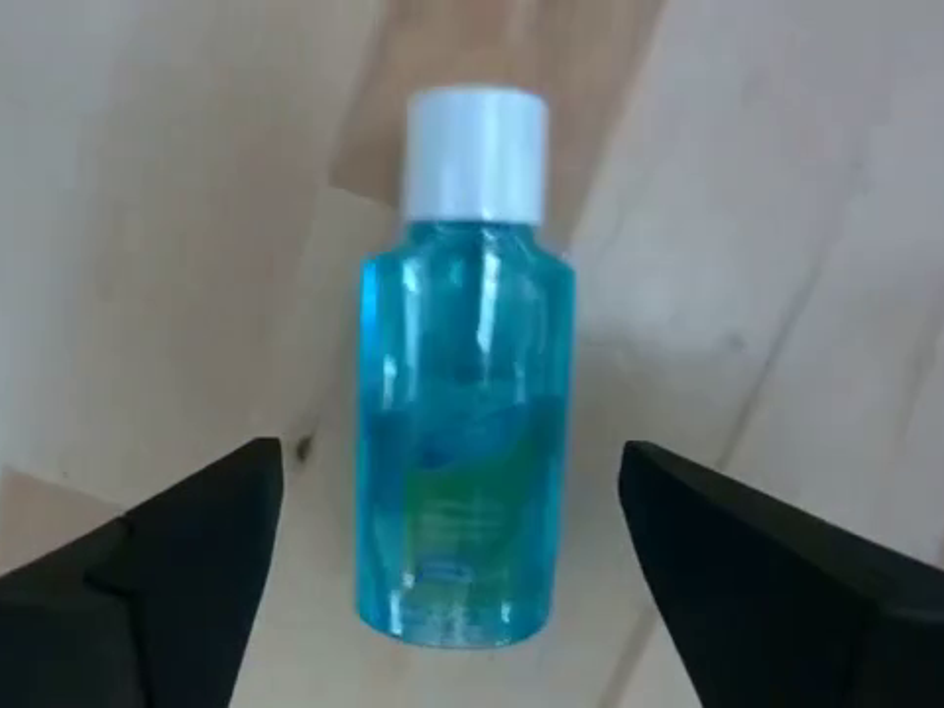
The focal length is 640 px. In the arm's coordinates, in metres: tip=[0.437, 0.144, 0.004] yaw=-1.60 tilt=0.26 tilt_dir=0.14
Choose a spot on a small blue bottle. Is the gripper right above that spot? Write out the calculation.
Small blue bottle: pixel (467, 294)
Going straight down, the gripper lands at: (453, 465)
Offset right in the picture ≈ 0.001 m
Offset up in the picture ≈ 0.029 m
Picture right, in the arm's axes = (cos(yaw), sin(yaw)) = (cos(-1.60), sin(-1.60)) = (-0.029, -1.000)
Picture up, in the arm's axes = (-sin(yaw), cos(yaw)) = (1.000, -0.029)
Move = offset right × picture right + offset up × picture up = 0.001 × (-0.029, -1.000) + 0.029 × (1.000, -0.029) = (0.029, -0.002) m
Target = tip + move = (0.437, 0.144) + (0.029, -0.002) = (0.466, 0.142) m
Distance to move = √(0.029² + (-0.002)²) = 0.029 m
Lined up (within 0.02 m)? 0.029 ≥ 0.02, so no
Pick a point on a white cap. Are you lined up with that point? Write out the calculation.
White cap: pixel (476, 140)
Going straight down, the gripper lands at: (453, 465)
Offset right in the picture ≈ 0.003 m
Offset up in the picture ≈ 0.051 m
Picture right, in the arm's axes = (cos(yaw), sin(yaw)) = (cos(-1.60), sin(-1.60)) = (-0.029, -1.000)
Picture up, in the arm's axes = (-sin(yaw), cos(yaw)) = (1.000, -0.029)
Move = offset right × picture right + offset up × picture up = 0.003 × (-0.029, -1.000) + 0.051 × (1.000, -0.029) = (0.051, -0.004) m
Target = tip + move = (0.437, 0.144) + (0.051, -0.004) = (0.488, 0.140) m
Distance to move = √(0.051² + (-0.004)²) = 0.051 m
Lined up (within 0.02 m)? 0.051 ≥ 0.02, so no
